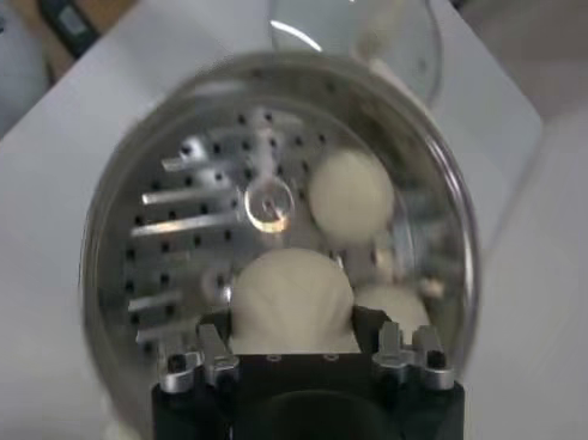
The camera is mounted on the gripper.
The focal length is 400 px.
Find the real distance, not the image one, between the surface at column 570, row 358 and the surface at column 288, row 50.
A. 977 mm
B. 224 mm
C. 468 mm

C

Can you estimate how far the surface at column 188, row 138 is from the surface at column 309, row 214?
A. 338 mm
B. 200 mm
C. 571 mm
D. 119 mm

D

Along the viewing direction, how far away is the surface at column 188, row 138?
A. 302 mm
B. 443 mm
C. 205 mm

A

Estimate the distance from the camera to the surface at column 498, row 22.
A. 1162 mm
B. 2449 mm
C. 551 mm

A

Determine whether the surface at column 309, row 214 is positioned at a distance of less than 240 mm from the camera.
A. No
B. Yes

A

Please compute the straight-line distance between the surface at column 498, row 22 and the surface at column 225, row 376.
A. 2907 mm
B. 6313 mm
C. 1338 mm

C

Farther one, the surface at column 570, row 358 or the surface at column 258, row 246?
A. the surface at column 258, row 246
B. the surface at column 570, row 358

B

